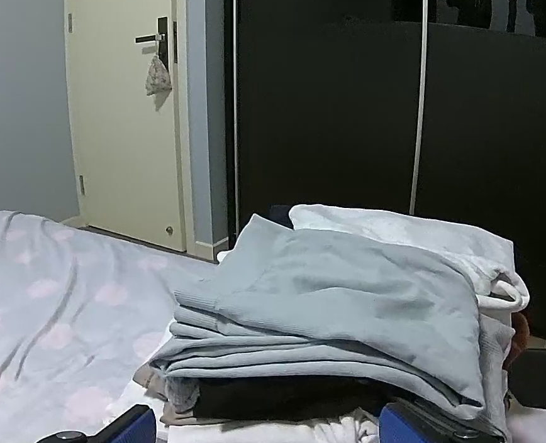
Query: I need to know if pixel (284, 292) is closer than 80 centimetres to the camera.
Result: yes
Query: Between pixel (53, 224) and pixel (504, 207), which is nearer the lens?
Result: Pixel (53, 224).
Query: Give me the range from the camera to pixel (20, 110).
Result: The camera is 212.9 centimetres from pixel (20, 110).
Query: At what distance from the camera does pixel (435, 164) appear?
Result: About 155.7 centimetres from the camera.
Query: Give me the range from the camera to pixel (288, 382).
Result: 27.4 centimetres from the camera.
Query: What's the range from the camera to pixel (51, 269)?
Result: Roughly 90.2 centimetres.
Query: how far apart pixel (288, 382) and pixel (284, 292)
Result: 7.9 centimetres
